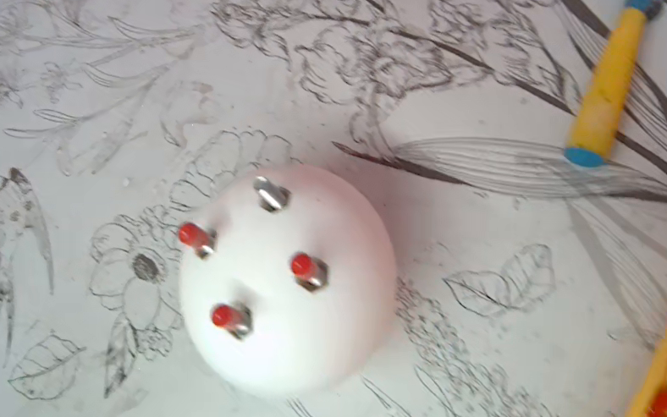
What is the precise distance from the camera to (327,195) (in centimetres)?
28.5

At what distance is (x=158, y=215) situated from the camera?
1.370ft

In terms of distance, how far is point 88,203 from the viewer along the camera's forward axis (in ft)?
1.422

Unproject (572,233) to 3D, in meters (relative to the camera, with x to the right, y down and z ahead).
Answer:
(0.147, 0.013, 0.354)

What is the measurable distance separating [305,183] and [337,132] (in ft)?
0.404

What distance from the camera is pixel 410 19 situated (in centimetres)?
41.6

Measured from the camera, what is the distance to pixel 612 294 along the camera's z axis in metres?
0.341

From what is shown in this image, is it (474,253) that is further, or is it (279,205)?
(474,253)

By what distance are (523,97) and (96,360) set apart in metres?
0.335

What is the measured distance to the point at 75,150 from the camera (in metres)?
0.448

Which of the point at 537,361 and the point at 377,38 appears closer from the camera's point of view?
the point at 537,361

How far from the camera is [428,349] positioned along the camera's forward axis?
356mm

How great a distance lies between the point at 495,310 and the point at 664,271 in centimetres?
10.0

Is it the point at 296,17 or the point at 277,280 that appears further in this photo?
the point at 296,17

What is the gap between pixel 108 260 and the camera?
0.418 m

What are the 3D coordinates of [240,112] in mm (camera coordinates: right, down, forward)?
(-69, -68, 425)

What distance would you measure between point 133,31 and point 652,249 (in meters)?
0.409
